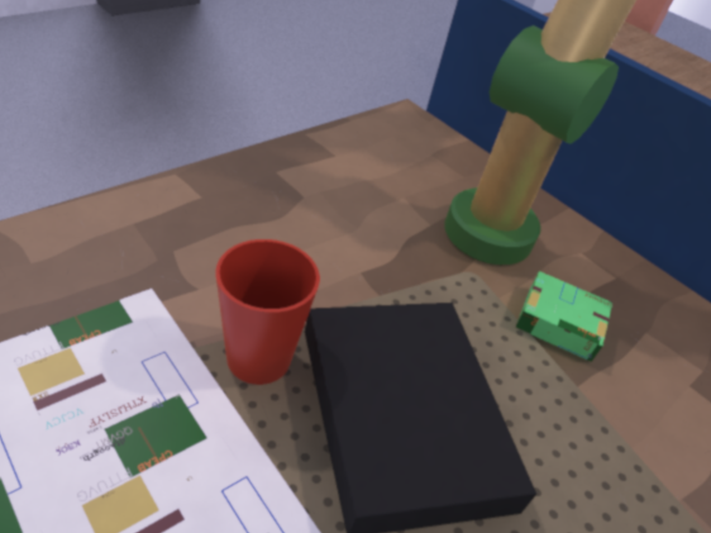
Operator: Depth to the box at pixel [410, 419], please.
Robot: 489 millimeters
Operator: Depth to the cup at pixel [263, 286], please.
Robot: 531 millimeters
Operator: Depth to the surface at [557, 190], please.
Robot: 905 millimeters
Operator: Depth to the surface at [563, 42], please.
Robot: 565 millimeters
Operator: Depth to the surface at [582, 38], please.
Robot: 558 millimeters
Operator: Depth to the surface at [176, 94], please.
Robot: 2448 millimeters
